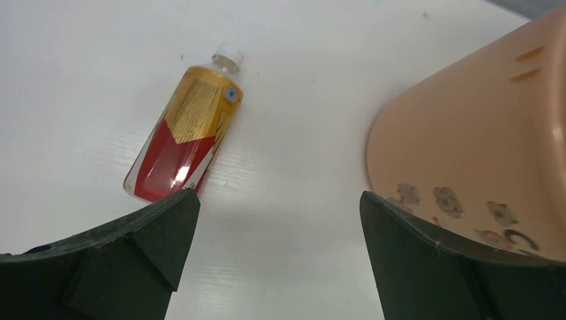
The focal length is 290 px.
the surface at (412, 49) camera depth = 440 millimeters
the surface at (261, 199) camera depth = 353 millimeters
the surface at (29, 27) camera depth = 300 millimeters
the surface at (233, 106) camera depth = 300 millimeters
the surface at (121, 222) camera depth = 97 millimeters
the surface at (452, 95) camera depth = 248 millimeters
